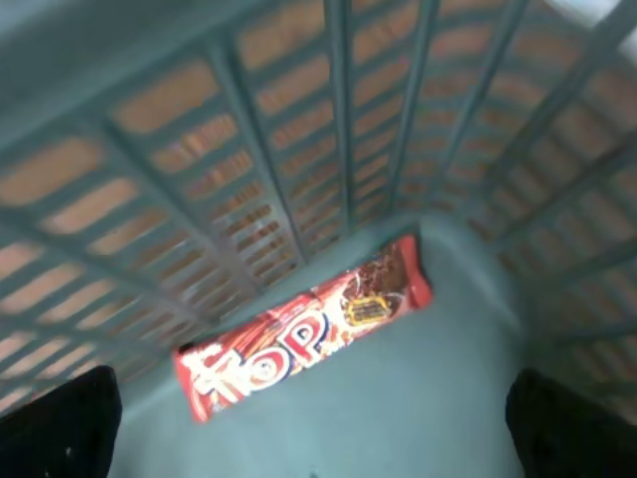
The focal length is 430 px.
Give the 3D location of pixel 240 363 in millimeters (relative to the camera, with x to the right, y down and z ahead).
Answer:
(-49, 79, 272)

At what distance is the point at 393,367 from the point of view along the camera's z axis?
29.0cm

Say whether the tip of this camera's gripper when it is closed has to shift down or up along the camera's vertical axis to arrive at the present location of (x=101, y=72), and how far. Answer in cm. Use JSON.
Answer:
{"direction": "up", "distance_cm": 7.1}

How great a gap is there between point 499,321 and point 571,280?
0.223ft

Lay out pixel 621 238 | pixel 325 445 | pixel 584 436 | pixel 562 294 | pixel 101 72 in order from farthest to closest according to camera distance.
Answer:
pixel 325 445 → pixel 562 294 → pixel 621 238 → pixel 101 72 → pixel 584 436

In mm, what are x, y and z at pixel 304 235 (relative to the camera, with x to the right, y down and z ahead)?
(-8, -2, 245)

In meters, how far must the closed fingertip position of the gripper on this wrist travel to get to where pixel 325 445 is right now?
0.209

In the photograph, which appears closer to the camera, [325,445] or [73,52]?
[73,52]

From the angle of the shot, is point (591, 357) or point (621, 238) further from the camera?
point (591, 357)

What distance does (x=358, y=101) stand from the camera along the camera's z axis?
164mm

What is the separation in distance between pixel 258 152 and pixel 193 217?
1.41 inches

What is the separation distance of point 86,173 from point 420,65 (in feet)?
0.415

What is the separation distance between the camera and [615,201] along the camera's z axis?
0.612ft

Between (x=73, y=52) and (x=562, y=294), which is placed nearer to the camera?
(x=73, y=52)

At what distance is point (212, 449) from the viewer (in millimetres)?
280

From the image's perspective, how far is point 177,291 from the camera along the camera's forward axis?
0.678 ft

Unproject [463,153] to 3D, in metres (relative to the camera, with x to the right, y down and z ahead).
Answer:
(0.081, -0.048, 0.243)

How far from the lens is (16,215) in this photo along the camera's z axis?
0.113 m

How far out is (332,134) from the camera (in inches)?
6.79

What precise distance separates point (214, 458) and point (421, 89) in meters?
0.254

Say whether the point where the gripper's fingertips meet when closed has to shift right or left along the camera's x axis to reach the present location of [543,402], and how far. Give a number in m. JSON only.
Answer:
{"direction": "right", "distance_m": 0.045}

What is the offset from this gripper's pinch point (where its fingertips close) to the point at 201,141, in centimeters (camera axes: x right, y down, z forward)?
(-3.3, -6.4, 3.6)

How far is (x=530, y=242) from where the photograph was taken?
0.251 meters

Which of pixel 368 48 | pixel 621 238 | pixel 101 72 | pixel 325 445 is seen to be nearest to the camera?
pixel 101 72

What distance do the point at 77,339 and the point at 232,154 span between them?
4.52 inches

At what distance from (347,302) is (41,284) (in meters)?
0.181

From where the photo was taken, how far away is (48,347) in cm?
18.0
